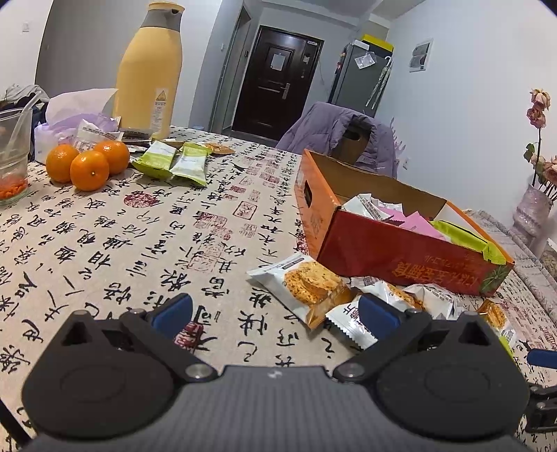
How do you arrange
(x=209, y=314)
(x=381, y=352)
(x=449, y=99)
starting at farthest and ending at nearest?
(x=449, y=99) > (x=209, y=314) > (x=381, y=352)

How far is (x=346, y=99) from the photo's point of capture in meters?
2.73

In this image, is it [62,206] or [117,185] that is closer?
[62,206]

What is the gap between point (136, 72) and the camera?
381mm

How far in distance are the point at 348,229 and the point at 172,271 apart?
156mm

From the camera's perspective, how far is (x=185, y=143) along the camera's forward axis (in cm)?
44.0

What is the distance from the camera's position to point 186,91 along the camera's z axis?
2316mm

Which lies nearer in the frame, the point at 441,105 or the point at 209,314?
the point at 209,314

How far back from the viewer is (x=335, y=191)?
0.45 m

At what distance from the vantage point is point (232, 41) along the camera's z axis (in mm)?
2852

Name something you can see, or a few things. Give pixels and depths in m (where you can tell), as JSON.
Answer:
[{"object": "glass", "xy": [12, 156]}, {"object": "yellow thermos", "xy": [150, 70], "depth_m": 0.388}, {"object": "cookie packet", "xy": [303, 282], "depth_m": 0.195}]

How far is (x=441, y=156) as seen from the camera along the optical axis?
1.39 m

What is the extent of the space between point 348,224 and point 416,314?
142 millimetres

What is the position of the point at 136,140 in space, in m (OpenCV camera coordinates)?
(-0.240, -0.157, 0.384)

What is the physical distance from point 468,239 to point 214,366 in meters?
0.34

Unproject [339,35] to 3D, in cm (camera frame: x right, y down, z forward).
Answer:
(112.5, -348.5, 356.4)

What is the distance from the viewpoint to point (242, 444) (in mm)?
36

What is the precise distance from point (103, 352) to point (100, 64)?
3466mm
